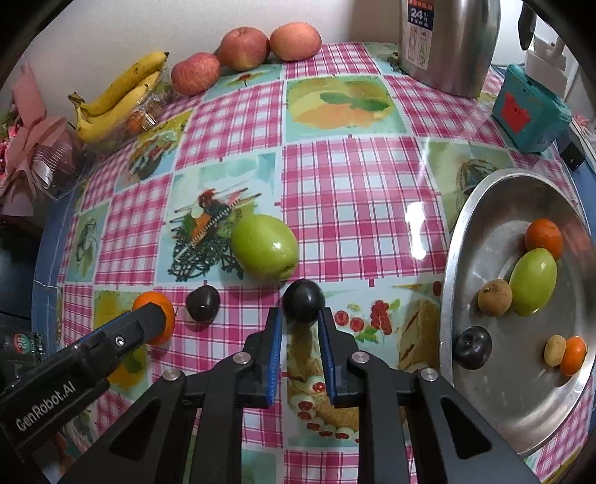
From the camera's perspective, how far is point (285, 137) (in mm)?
195

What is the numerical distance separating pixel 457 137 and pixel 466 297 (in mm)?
156

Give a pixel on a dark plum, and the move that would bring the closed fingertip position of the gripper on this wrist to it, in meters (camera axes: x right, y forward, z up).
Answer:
(303,300), offset (0.002, 0.000, 0.011)

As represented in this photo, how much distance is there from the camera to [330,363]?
0.075m

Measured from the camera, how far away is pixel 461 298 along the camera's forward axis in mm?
125

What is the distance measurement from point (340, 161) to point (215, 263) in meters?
0.132

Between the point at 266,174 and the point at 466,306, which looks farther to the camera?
the point at 266,174

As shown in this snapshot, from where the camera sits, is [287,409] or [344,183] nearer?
[287,409]

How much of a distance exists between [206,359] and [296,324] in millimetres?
77

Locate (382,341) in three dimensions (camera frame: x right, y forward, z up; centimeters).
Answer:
(5.6, 13.4, -5.5)

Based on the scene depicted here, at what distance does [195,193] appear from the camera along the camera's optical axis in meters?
0.198

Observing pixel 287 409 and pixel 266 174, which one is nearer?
pixel 287 409

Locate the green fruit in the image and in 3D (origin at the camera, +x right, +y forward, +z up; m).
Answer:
[265, 248], at (-0.018, 0.131, 0.005)

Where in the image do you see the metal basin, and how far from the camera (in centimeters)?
(458, 238), 11.0 centimeters

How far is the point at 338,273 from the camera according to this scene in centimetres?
15.2

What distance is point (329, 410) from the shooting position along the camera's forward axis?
12.7cm

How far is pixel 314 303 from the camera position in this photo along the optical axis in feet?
0.428

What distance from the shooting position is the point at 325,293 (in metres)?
0.151

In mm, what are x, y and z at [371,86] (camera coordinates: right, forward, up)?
(85, 198, 192)

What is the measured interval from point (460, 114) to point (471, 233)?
0.542ft
